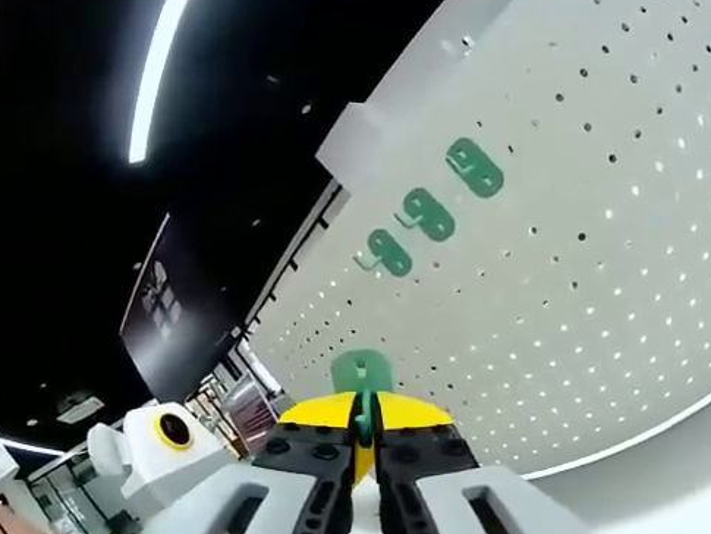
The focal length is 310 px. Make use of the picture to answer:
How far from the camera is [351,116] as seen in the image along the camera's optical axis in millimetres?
2829

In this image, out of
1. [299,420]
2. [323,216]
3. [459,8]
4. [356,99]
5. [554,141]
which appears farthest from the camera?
[323,216]

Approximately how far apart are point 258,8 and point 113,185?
5.767ft

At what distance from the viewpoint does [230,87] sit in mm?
2030

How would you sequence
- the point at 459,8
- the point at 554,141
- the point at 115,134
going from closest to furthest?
the point at 554,141, the point at 115,134, the point at 459,8

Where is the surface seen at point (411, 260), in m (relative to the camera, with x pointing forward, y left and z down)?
(0.255, -0.046, -0.005)

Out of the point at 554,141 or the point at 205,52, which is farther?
the point at 205,52

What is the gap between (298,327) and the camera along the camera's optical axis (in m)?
0.385

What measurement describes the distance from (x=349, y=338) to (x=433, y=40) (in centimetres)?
280.1

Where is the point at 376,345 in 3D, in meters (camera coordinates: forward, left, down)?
(0.317, -0.021, 0.082)

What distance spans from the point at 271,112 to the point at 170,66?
1.049 metres

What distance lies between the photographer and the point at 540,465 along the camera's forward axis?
0.827 ft

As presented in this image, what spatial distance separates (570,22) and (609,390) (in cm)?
28.7

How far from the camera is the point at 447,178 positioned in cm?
21.1

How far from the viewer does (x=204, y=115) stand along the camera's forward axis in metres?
2.098

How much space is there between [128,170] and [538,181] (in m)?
2.634

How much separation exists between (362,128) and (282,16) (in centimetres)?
135.6

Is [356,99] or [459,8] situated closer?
[459,8]

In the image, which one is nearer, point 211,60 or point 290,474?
point 290,474

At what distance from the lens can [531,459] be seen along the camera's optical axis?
256 millimetres

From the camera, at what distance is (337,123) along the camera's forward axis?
2.920 metres

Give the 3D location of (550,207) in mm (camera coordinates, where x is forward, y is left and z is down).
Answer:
(176, -131, -38)

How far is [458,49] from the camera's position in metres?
1.776
